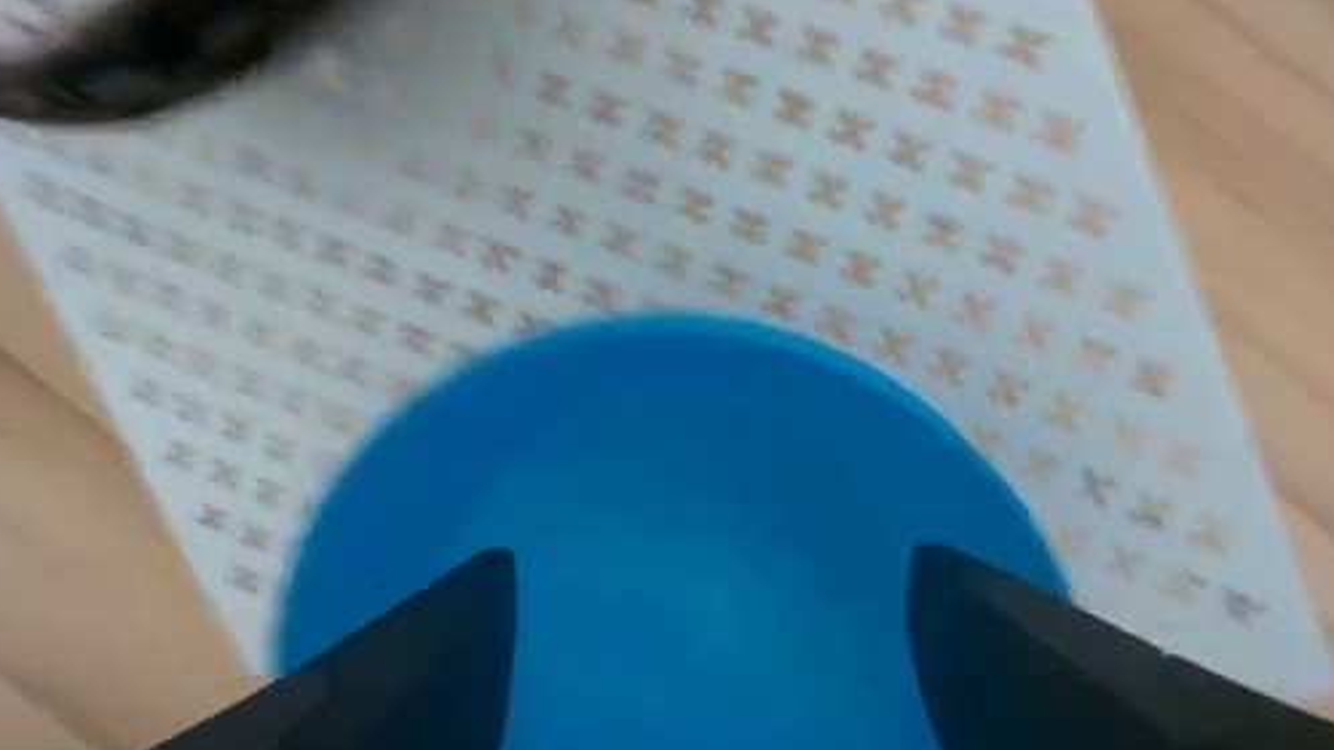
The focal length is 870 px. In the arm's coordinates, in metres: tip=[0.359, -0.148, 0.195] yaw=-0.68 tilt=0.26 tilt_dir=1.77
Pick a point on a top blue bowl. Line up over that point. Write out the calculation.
Top blue bowl: pixel (671, 537)
Going straight down, the gripper lands at: (746, 491)
Error right in the image ~ -0.014 m
Error up in the image ~ -0.010 m
Image right, in the arm's axes = (cos(yaw), sin(yaw)) = (cos(-0.68), sin(-0.68)) = (0.778, -0.629)
Image up, in the arm's axes = (-sin(yaw), cos(yaw)) = (0.629, 0.778)
Move = error right * image right + error up * image up = -0.014 * (0.778, -0.629) + (-0.010) * (0.629, 0.778) = (-0.017, 0.001) m
Target = tip + move = (0.359, -0.148) + (-0.017, 0.001) = (0.342, -0.147) m
Length of the move = sqrt((-0.017)**2 + 0.001**2) = 0.017 m
Already lined up (within 0.02 m)? 0.017 < 0.02, so yes
